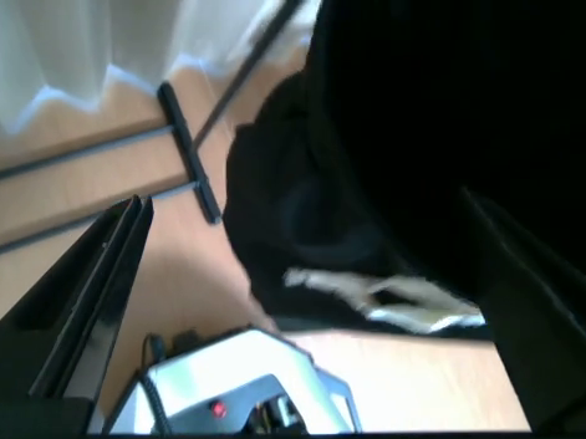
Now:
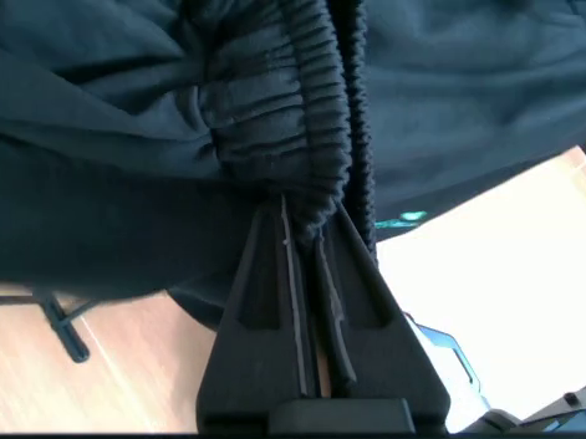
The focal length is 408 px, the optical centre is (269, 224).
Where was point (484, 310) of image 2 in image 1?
[374, 357]
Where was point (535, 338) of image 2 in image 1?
[413, 392]
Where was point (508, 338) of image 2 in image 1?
[390, 389]
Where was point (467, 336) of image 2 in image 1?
[354, 381]
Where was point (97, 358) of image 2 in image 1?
out of view
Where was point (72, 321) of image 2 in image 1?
out of view
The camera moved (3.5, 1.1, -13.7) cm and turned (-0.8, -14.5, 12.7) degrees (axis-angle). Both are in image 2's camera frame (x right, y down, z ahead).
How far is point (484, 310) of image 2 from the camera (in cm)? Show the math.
Match in image 1: (374, 357)
Lens distortion: small
Corrected for the turn = (374, 357) rotated by (0.8, 14.5, -12.7) degrees = (524, 324)
Shift in x = 524 - 484 = 40 px
Pixels from centre = 524 - 269 = 255 px
Depth = (focal length · move right - pixels from centre · move ahead) / shift = (408 · 3.5 - 255 · (-13.7)) / 40 = (1428 - (-3493.5)) / 40 = 4921.5 / 40 = 123.0 cm
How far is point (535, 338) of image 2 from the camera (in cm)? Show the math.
Match in image 1: (413, 392)
Lens distortion: small
Corrected for the turn = (413, 392) rotated by (0.8, 14.5, -12.7) degrees = (582, 357)
Shift in x = 582 - 535 = 47 px
Pixels from centre = 582 - 269 = 313 px
Depth = (focal length · move right - pixels from centre · move ahead) / shift = (408 · 3.5 - 313 · (-13.7)) / 47 = (1428 - (-4288.1)) / 47 = 5716.1 / 47 = 121.6 cm
